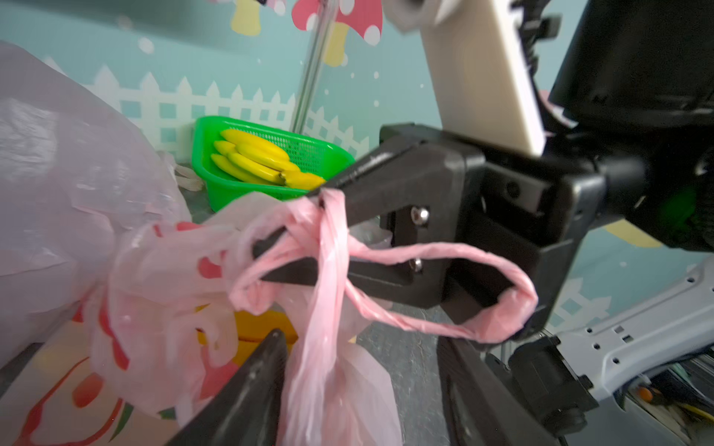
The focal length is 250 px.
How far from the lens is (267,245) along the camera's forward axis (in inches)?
3.51

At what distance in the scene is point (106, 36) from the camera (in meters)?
0.399

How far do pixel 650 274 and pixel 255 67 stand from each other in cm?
96.4

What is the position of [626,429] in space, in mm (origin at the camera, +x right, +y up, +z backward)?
(504, -380, -472)

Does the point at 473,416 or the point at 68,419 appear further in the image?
the point at 68,419

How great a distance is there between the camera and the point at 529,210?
3.36 inches

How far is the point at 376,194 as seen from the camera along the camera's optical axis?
9.0 centimetres

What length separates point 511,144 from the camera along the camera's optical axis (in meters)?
0.098

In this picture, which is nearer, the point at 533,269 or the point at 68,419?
the point at 533,269

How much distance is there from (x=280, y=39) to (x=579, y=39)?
70.4 cm

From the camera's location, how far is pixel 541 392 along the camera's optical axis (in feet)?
1.023

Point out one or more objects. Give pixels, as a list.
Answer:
- banana [259,326]
- twisted handle [436,247]

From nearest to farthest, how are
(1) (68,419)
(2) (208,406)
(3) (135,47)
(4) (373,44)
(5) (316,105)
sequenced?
(2) (208,406) < (1) (68,419) < (3) (135,47) < (4) (373,44) < (5) (316,105)

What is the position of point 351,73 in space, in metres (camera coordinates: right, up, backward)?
(-0.026, 0.379, -0.708)

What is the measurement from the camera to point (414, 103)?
0.636m

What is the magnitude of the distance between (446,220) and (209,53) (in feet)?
2.134

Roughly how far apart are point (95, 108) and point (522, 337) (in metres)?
0.378

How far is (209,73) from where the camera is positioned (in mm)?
551
